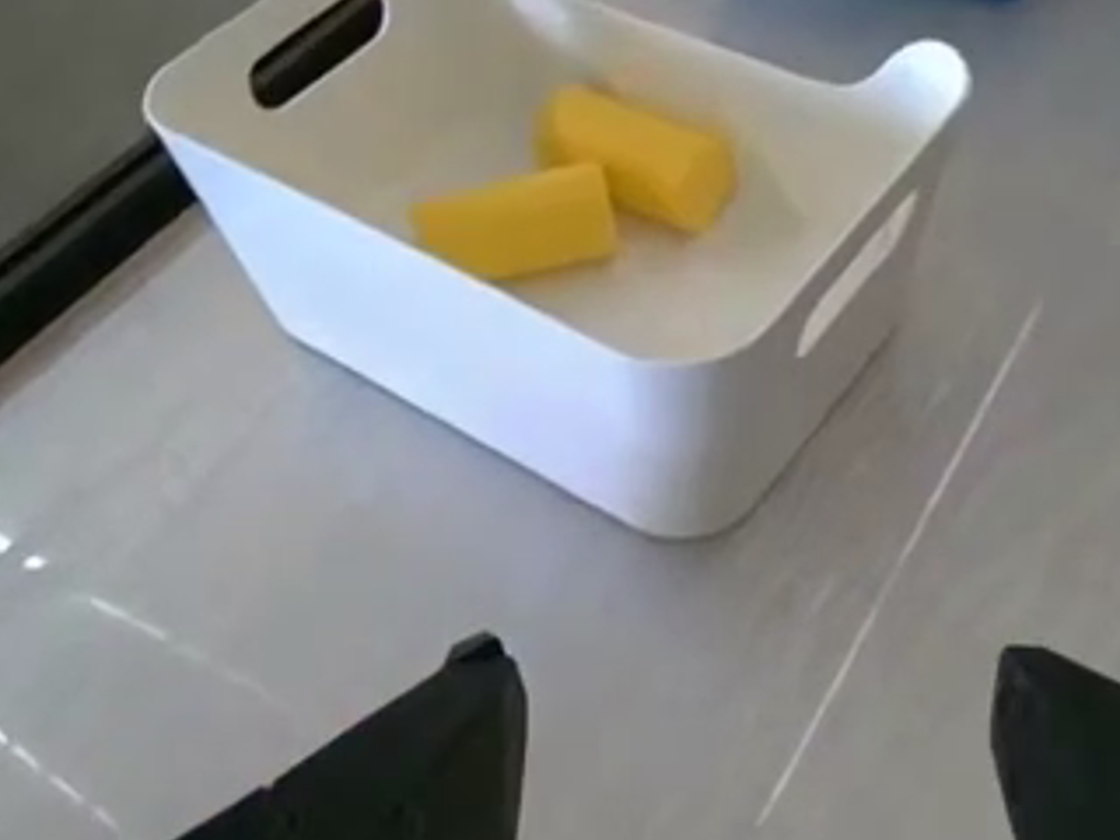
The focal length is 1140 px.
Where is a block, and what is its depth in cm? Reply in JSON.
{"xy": [670, 166], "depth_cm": 35.7}
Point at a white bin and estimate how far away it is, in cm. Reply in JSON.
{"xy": [645, 372], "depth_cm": 25.0}
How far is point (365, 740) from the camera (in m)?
0.083
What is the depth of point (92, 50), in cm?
190.0
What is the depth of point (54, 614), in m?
0.312
